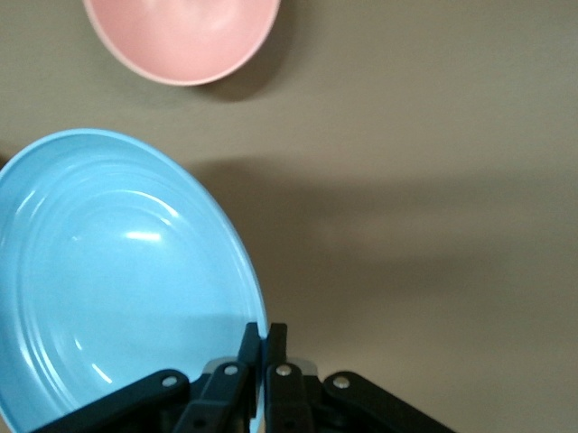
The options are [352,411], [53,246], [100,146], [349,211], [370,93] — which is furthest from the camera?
[349,211]

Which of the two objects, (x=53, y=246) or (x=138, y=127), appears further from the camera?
(x=138, y=127)

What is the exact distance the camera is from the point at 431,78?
0.29 m

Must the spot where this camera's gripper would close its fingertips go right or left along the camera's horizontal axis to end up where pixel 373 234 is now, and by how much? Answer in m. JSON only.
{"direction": "right", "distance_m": 0.085}

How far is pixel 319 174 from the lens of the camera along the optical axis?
0.31 metres

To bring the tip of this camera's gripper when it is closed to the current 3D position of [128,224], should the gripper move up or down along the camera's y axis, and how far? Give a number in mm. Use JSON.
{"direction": "up", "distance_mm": 57}

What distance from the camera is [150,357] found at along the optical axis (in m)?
0.18

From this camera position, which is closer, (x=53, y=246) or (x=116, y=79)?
(x=53, y=246)

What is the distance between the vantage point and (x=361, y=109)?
296mm

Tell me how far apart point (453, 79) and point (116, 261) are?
28.5 cm

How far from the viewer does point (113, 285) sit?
17.8 cm

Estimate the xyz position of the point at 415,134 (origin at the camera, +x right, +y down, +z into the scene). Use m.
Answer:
(0.106, -0.071, 0.298)

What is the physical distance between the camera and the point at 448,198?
1.007ft

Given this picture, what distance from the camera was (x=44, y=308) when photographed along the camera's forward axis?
18.5cm

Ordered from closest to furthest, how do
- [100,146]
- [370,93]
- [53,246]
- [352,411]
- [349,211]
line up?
[352,411] → [100,146] → [53,246] → [370,93] → [349,211]

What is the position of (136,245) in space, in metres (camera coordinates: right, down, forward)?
(-0.076, 0.014, 0.172)

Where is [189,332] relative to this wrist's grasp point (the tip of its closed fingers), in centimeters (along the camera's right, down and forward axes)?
(-4.0, -0.3, 0.8)

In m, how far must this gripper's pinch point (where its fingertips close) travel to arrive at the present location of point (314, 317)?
0.18

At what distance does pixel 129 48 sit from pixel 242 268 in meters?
0.21

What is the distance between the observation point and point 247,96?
29.8 centimetres

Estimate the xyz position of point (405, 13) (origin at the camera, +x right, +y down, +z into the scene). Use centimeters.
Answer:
(9.2, -16.4, 27.9)

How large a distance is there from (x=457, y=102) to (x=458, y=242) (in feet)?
0.40

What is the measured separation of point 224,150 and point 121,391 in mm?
233

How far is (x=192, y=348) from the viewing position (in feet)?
0.56

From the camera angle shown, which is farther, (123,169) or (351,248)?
(351,248)

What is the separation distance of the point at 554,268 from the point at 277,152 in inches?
10.74

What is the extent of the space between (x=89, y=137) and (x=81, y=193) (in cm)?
3.2
